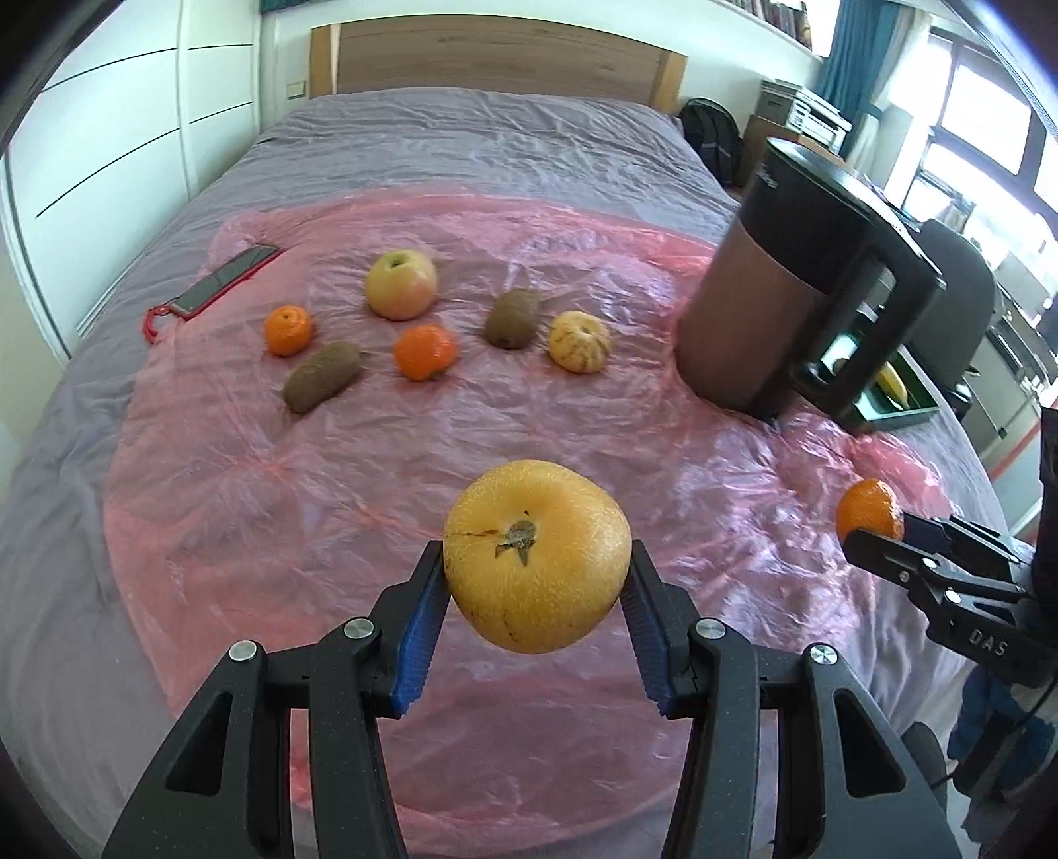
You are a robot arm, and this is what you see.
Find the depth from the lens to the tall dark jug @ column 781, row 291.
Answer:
0.241 metres.
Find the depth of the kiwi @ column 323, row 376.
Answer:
0.273 metres.
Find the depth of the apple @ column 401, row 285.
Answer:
0.320 metres.
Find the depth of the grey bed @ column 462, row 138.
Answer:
0.790 metres.
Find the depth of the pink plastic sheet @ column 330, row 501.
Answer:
0.219 metres.
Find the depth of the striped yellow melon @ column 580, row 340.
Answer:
0.313 metres.
